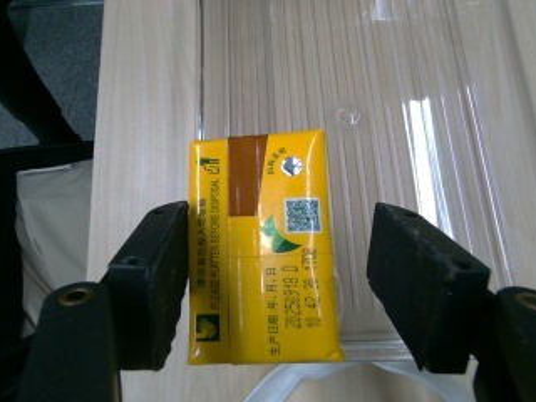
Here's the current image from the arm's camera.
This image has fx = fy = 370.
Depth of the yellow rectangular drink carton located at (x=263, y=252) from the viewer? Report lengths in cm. 9.7 centimetres, roughly.
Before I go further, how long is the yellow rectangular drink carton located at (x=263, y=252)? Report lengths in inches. Roughly 2.4 inches.
